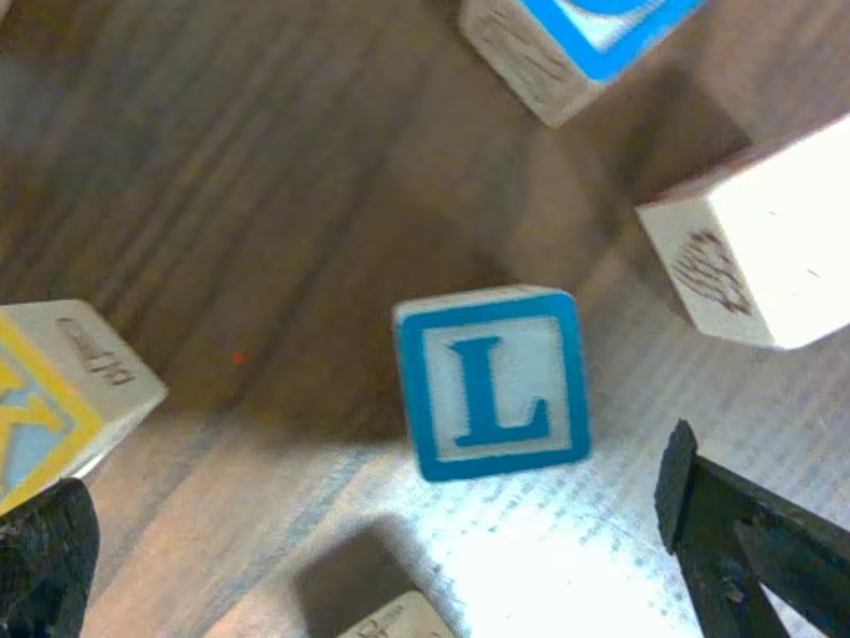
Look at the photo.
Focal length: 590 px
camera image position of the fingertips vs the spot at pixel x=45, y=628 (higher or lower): Higher.
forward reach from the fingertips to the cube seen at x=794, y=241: 0.9 inches.
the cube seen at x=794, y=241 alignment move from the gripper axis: 2.8 inches right, then 1.6 inches up.
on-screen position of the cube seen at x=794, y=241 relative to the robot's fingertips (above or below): Above.
